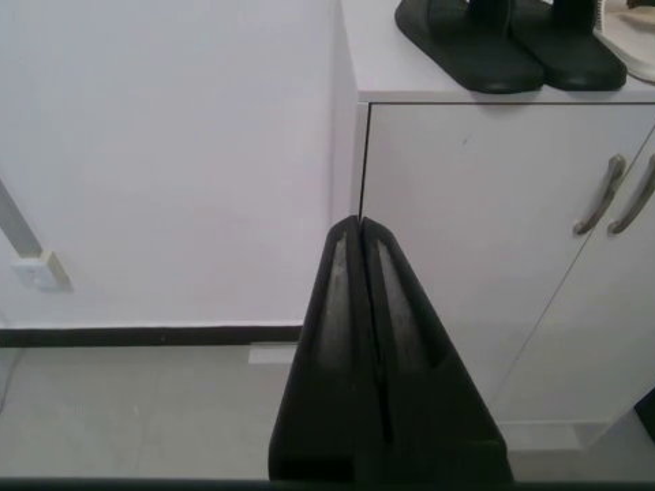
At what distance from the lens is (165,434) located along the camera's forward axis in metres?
0.99

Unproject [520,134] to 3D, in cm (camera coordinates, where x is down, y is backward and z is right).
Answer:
(-10.3, -41.2, 17.8)

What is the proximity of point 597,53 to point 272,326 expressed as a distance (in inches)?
34.84

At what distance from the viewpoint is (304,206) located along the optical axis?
0.85m

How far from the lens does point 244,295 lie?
103.0cm

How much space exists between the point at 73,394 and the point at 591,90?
117.2 centimetres

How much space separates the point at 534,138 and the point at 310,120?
1.303 feet

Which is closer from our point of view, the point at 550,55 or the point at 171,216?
the point at 550,55

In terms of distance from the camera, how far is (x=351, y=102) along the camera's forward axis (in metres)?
0.41

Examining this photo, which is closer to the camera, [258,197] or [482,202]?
[482,202]

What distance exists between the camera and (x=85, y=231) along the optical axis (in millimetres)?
869

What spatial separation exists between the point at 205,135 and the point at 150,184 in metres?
0.15

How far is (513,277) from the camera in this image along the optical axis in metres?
0.56

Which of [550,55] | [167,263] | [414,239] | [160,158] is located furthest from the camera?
[167,263]

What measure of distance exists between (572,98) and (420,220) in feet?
0.58

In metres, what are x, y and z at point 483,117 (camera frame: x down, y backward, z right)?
(-0.114, -0.397, 0.139)

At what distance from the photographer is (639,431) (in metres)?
1.05

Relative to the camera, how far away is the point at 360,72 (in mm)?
391

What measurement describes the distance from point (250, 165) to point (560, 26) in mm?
508

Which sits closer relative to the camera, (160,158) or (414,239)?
(414,239)

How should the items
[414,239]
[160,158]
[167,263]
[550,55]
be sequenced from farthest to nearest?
[167,263], [160,158], [414,239], [550,55]

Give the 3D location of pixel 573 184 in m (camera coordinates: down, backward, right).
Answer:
(-0.063, -0.461, 0.255)

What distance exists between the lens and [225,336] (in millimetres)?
1118
